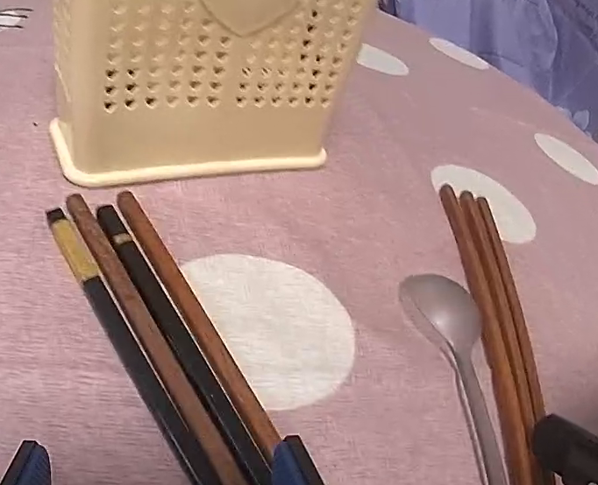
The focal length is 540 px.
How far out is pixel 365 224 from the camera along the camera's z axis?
0.251m

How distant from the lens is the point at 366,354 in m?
0.190

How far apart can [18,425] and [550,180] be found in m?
0.377

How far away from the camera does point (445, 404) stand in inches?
7.23

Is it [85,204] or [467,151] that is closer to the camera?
[85,204]

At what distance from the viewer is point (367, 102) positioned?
0.365 m

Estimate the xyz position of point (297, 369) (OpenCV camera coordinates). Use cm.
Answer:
(0.0, 4.2, 17.6)

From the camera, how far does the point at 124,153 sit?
0.217 metres

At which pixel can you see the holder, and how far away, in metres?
[214, 4], 0.188 metres

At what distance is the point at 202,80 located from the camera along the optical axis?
0.211 meters

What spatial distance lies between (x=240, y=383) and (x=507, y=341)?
0.121 metres

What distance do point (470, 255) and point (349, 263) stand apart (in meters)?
0.066

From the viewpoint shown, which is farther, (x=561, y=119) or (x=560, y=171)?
(x=561, y=119)

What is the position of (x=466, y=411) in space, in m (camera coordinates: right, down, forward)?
(0.064, 0.058, 0.184)

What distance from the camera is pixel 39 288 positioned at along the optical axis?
169mm

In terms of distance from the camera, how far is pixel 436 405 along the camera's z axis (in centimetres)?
18.2

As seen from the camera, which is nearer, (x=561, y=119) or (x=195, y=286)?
(x=195, y=286)
